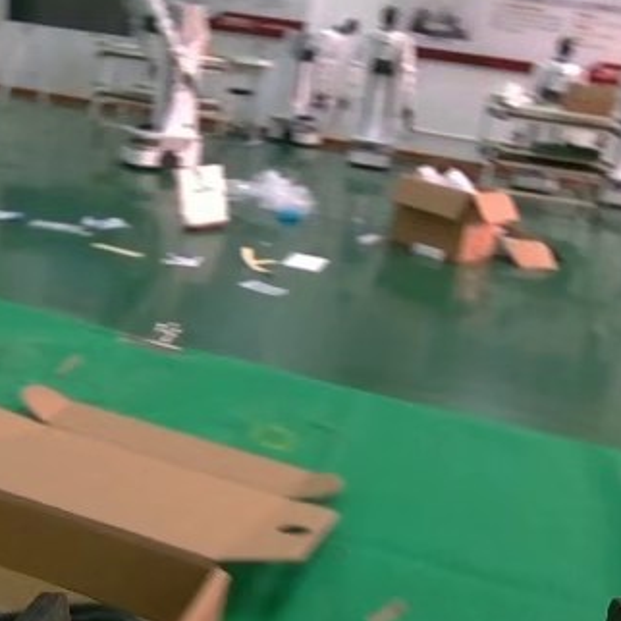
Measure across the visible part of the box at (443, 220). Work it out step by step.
Physical size ~ 62.5 cm
Edges: (394, 212), (498, 230)
Apparent size = sqrt((498 - 394)**2 + (230 - 212)**2) = 106 px
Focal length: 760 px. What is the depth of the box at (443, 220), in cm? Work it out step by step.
Depth = focal length * physical size / apparent size = 760 * 62.5 / 106 = 448.1 cm
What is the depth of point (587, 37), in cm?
607.8
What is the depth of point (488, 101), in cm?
632.0
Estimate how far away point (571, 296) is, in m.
4.150
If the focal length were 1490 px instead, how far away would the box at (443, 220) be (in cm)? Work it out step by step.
Depth = focal length * physical size / apparent size = 1490 * 62.5 / 106 = 878.5 cm
